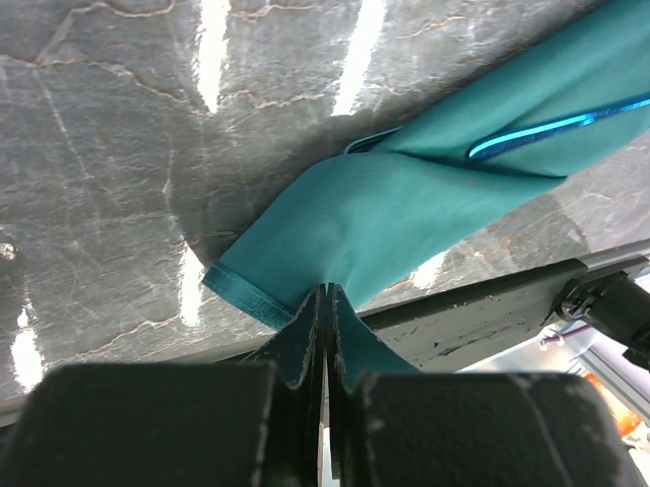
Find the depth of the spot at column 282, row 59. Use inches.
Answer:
It's roughly 4.6 in from the lens.
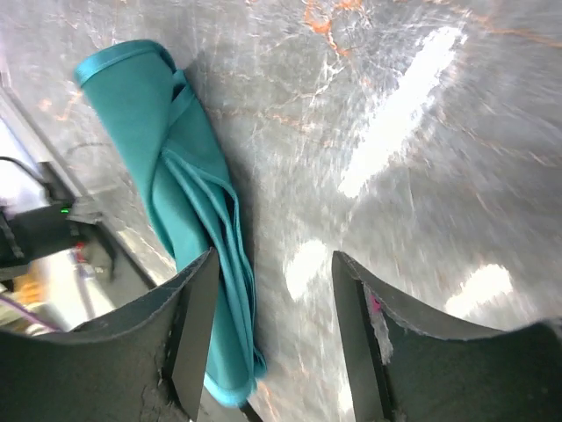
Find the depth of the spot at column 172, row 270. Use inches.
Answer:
It's roughly 13.2 in from the lens.
